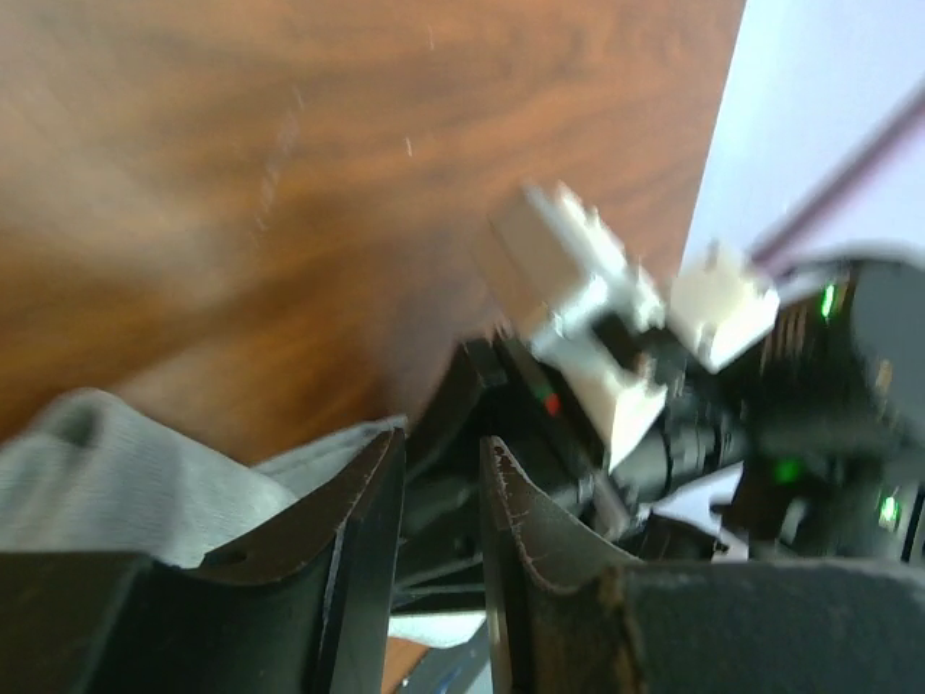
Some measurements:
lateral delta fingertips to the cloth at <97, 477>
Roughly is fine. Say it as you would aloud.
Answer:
Left: nine centimetres
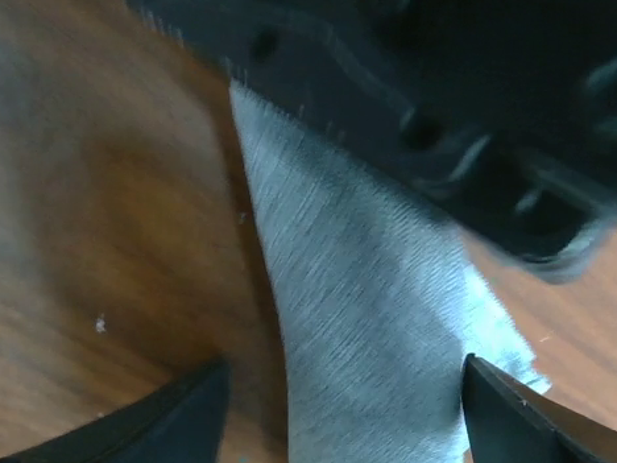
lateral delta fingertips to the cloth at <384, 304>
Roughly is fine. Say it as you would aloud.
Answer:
Right: one centimetre
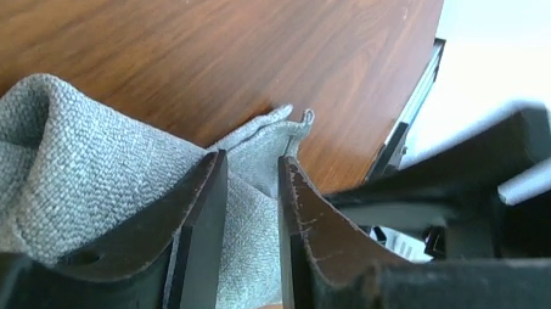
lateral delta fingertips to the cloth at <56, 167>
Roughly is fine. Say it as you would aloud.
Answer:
Left: three centimetres
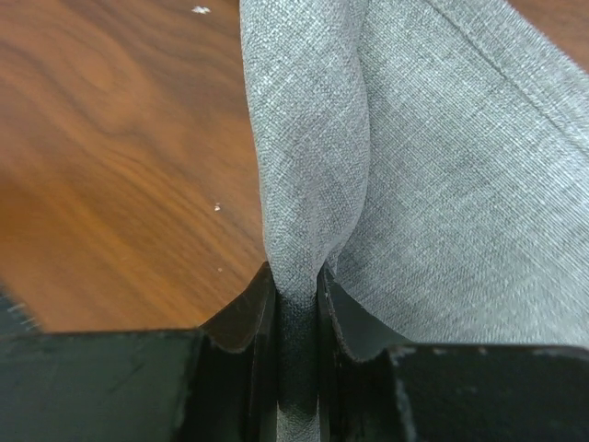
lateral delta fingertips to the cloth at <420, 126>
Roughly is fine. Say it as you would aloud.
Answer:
Right: four centimetres
